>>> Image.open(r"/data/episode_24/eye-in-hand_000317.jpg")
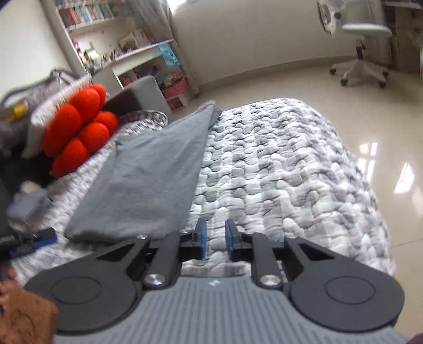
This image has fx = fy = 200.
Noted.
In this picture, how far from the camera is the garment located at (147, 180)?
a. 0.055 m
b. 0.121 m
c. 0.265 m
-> c
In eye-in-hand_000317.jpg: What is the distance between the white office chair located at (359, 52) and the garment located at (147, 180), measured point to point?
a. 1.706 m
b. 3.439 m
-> a
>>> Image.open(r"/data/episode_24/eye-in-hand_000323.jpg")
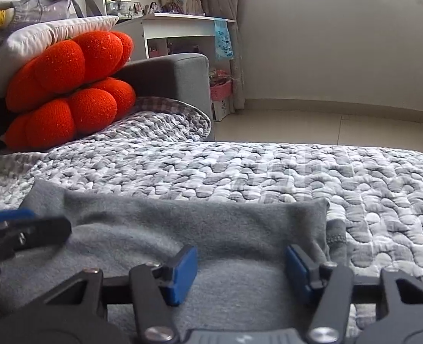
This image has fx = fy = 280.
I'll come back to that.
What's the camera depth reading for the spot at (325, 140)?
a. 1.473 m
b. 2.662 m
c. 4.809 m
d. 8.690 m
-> a
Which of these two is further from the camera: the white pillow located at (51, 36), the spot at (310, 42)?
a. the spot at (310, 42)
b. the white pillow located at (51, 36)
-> a
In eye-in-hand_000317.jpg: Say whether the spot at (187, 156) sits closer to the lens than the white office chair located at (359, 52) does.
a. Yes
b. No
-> a
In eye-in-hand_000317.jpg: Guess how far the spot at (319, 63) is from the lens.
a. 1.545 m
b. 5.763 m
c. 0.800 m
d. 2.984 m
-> a
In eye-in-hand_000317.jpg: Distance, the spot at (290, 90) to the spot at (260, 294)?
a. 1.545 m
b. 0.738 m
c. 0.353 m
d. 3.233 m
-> a
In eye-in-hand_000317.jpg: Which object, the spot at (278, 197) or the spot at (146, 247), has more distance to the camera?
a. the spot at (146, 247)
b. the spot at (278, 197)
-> b
